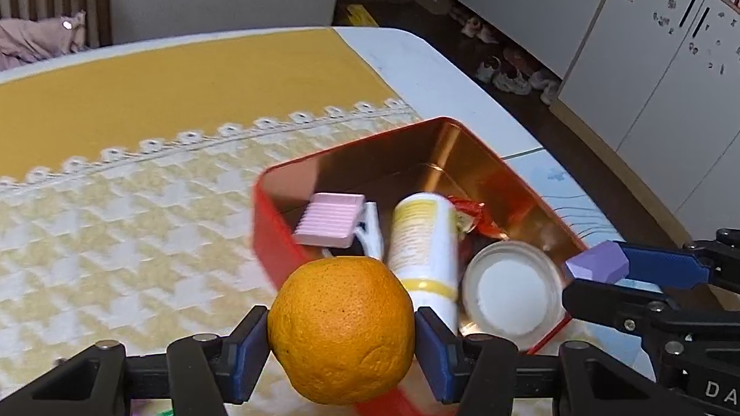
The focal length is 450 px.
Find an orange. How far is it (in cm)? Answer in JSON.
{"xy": [341, 332], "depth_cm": 12.7}
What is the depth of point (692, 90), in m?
1.338
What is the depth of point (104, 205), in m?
0.310
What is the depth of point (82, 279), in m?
0.266
